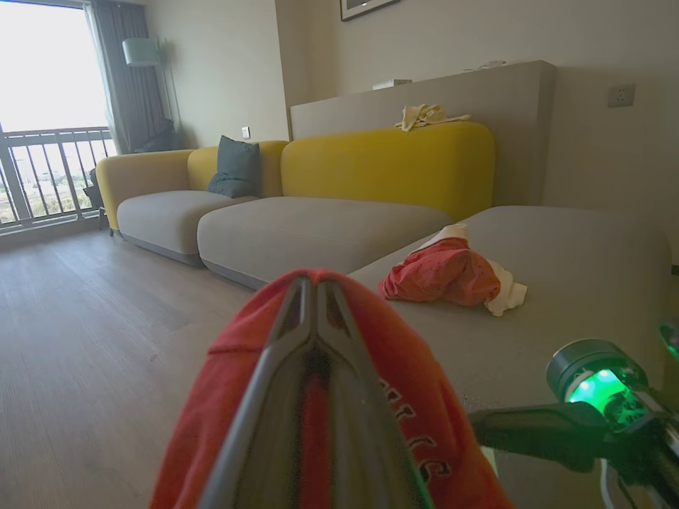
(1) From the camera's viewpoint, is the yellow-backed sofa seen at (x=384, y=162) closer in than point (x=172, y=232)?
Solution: Yep
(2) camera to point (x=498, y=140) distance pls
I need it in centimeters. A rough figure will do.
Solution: Looking through the camera, point (x=498, y=140) is about 143 cm away.
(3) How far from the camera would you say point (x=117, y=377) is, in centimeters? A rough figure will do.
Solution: Looking through the camera, point (x=117, y=377) is about 104 cm away.
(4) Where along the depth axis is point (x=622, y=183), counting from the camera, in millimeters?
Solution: The camera is separated from point (x=622, y=183) by 1433 mm.
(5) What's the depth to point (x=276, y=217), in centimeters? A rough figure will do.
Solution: The camera is separated from point (x=276, y=217) by 138 cm.
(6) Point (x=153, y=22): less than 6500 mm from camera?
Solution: Yep
